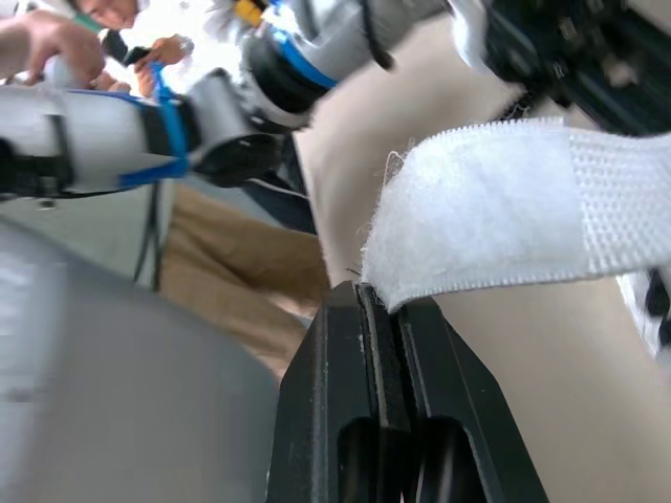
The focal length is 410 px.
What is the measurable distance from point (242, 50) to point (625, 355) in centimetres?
26.5

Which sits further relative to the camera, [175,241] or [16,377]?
[175,241]

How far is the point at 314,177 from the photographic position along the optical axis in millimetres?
345

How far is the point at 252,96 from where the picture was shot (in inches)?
10.25

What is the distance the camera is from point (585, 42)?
0.454 feet

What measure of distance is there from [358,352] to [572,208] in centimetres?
4.0

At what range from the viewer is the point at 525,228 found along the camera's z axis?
63mm

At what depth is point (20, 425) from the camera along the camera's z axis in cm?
14.6

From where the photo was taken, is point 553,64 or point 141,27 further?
point 141,27

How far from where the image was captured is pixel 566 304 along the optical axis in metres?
0.17

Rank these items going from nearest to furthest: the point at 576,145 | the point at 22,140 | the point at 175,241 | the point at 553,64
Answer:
the point at 576,145 → the point at 553,64 → the point at 22,140 → the point at 175,241

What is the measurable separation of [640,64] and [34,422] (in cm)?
24.8

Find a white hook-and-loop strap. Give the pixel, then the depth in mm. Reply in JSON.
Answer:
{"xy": [503, 200], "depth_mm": 64}

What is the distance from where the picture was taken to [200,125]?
0.28 meters

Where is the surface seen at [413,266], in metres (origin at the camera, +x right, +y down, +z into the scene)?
(0.013, 0.002, 0.072)

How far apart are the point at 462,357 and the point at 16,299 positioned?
18.5cm

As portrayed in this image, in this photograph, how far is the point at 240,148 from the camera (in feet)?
0.91

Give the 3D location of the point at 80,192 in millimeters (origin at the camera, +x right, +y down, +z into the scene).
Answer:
(-158, -37, 248)
